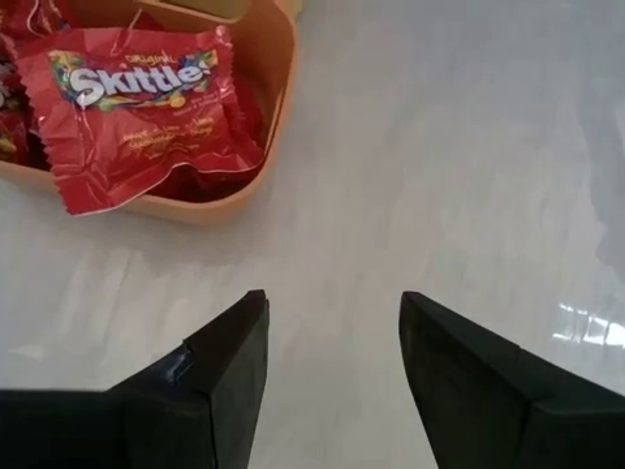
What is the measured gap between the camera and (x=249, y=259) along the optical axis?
0.697 ft

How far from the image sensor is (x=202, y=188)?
0.552 ft

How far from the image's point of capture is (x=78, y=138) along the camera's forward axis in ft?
0.469

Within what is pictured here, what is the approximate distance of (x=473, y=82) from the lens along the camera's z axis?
263 mm

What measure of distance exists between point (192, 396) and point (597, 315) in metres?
0.250

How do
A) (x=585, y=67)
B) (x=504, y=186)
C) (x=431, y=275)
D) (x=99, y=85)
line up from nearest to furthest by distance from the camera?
(x=99, y=85) < (x=431, y=275) < (x=504, y=186) < (x=585, y=67)

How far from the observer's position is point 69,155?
0.142m

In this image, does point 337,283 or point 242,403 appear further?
point 337,283

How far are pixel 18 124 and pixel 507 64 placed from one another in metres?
0.269

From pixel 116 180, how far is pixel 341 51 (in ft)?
0.540

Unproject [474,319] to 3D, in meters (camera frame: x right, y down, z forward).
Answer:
(0.084, 0.045, 0.225)

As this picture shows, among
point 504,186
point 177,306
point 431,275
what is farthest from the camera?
point 504,186

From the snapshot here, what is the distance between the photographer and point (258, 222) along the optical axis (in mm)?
218

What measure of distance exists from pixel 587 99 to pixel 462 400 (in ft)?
0.893

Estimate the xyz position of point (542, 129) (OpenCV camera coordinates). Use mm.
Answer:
(137, -63, 263)

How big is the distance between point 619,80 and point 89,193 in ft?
1.045

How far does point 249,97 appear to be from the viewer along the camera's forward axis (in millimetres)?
211

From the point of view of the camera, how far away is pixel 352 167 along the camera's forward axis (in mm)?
235

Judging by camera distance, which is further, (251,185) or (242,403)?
(251,185)

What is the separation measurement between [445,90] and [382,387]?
0.573 ft

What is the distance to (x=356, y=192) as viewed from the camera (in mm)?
232

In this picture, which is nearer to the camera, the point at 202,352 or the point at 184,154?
the point at 202,352

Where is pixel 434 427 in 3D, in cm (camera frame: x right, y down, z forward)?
(2.4, 3.9, 8.5)
